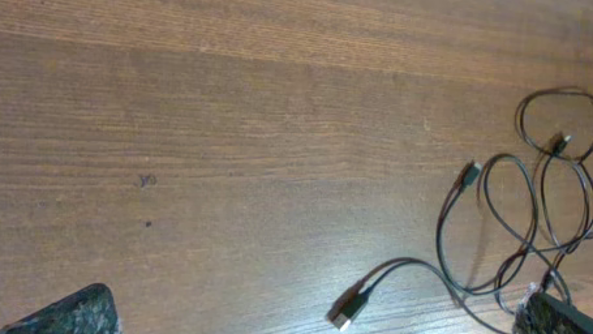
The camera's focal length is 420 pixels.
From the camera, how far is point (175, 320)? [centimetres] Point (175, 320) lies at roughly 34.2 centimetres from the camera.
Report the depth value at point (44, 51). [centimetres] The distance between the lens and point (44, 51) is 30.0 centimetres.
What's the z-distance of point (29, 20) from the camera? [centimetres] In camera coordinates, point (29, 20) has a depth of 29.6 centimetres.
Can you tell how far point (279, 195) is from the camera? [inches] The camera is separated from point (279, 195) by 14.7 inches.
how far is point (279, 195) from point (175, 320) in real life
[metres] Straight-line distance, point (175, 320) to point (279, 195): 0.130 metres.
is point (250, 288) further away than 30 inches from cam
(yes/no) no
